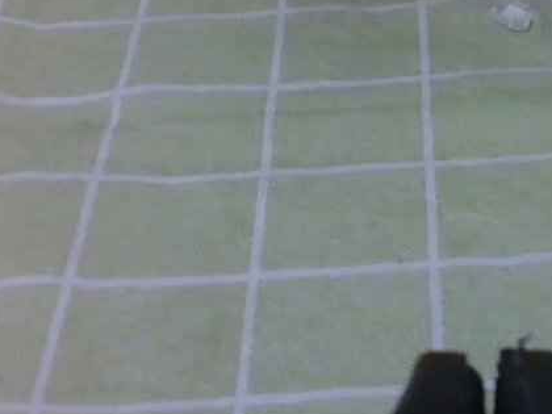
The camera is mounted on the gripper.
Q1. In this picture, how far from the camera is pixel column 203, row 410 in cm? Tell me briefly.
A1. Depth: 29.1 centimeters.

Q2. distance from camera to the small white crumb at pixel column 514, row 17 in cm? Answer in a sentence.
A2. I'd estimate 38.4 centimeters.

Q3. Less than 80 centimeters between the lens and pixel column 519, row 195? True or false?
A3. true

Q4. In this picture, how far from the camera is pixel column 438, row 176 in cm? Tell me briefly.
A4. Looks like 33.6 centimeters.

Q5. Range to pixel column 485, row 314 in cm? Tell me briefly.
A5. 29.9 centimeters or so.

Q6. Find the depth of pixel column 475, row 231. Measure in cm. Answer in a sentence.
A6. Its depth is about 31.9 centimeters.

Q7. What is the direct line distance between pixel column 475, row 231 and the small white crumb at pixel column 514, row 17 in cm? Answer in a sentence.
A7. That's roughly 9.8 centimeters.

